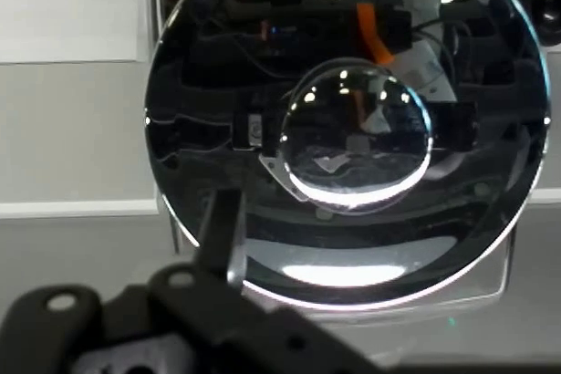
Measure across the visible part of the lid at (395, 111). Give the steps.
True size ≈ 12.4 cm
Opposite edges: (146, 111), (548, 111)
Size in pixels = 548 − 146 = 402 px
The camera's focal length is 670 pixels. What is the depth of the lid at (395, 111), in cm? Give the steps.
Distance from the camera = focal length × true size ÷ size in pixels = 670 × 12.4 ÷ 402 = 20.7 cm
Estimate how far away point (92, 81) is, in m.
0.429
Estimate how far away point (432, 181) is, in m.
0.208
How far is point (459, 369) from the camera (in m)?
0.095
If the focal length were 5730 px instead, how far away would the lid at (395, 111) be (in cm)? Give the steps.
Distance from the camera = focal length × true size ÷ size in pixels = 5730 × 12.4 ÷ 402 = 176.7 cm
